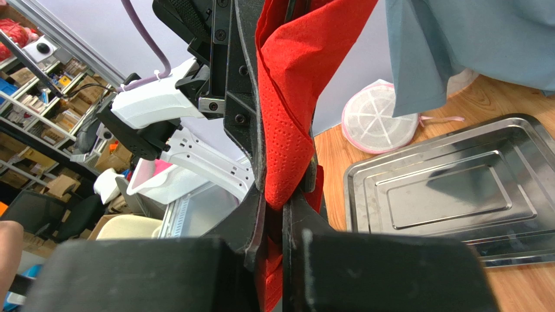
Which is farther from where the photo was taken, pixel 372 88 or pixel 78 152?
pixel 78 152

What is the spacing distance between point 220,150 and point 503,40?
751 millimetres

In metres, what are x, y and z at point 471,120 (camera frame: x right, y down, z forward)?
(0.388, -0.067, 0.542)

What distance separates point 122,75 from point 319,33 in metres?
0.758

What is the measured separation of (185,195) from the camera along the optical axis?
1.030m

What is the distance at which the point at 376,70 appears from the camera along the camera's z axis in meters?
0.692

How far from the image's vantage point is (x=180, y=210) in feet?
3.257

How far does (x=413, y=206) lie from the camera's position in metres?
0.510

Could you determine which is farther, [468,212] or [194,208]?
[194,208]

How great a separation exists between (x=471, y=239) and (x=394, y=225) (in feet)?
0.387

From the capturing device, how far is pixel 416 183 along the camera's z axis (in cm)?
53.3

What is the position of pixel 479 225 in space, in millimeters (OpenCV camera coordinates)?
(321, 111, 431)

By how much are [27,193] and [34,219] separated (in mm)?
372

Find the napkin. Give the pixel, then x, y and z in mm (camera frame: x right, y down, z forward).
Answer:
[290, 123], at (6, -12, 107)

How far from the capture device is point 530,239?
38.5 centimetres

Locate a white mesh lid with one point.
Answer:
[380,117]

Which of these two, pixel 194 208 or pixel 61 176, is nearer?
pixel 194 208

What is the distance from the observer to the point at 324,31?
101 millimetres

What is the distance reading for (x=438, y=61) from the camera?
466 millimetres
